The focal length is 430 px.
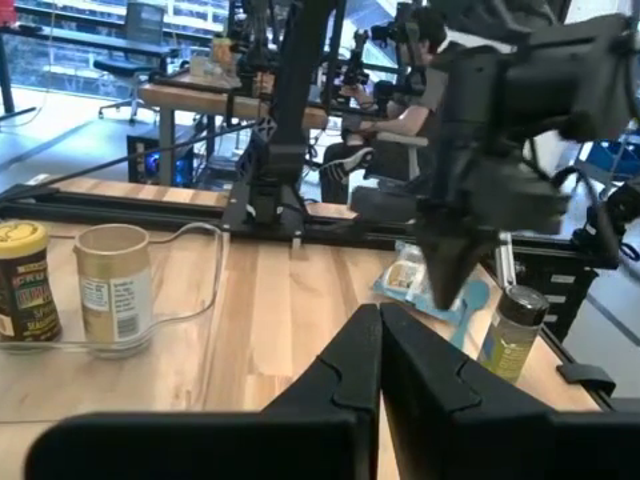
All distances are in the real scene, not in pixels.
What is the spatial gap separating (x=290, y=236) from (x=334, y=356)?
1.978 ft

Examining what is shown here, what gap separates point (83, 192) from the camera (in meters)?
0.74

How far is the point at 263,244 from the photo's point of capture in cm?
66.8

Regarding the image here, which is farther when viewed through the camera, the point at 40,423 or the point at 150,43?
the point at 150,43

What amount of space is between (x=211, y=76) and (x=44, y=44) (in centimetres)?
266.4

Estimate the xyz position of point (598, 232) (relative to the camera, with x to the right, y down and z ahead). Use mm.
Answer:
(497, -13, 739)

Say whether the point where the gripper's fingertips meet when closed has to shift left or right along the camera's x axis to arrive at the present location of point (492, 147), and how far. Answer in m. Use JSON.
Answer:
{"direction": "right", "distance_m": 0.114}

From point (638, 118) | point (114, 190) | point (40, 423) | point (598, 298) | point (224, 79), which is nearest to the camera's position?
point (638, 118)

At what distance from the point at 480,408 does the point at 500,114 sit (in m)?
0.30

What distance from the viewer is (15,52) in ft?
12.65

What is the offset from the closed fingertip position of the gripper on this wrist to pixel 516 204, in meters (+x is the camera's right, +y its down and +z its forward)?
(0.121, -0.045, 0.184)

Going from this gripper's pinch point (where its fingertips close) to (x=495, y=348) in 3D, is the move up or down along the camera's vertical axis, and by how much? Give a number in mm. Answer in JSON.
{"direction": "down", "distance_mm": 89}

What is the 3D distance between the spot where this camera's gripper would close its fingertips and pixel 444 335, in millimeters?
436

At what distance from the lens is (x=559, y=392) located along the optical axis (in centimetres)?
44.4

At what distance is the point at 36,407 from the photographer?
0.36 m

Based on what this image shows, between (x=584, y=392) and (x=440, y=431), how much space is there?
1.619ft

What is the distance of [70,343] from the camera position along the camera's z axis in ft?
1.37

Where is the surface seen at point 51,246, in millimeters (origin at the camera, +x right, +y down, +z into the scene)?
(-352, 8, 584)

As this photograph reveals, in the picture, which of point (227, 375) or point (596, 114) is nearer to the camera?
point (596, 114)

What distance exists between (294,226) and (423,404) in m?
0.62

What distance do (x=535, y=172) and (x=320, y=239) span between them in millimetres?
416

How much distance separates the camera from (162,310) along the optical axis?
49.2 cm

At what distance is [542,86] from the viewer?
274 millimetres

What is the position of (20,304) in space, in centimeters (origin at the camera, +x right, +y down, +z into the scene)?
(-26.1, 5.7, 38.8)

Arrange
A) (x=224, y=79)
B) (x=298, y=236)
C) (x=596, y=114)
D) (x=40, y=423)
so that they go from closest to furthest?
(x=596, y=114) → (x=40, y=423) → (x=298, y=236) → (x=224, y=79)

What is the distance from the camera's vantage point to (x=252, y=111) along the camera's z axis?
70.86 inches

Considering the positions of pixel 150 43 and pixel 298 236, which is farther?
pixel 150 43
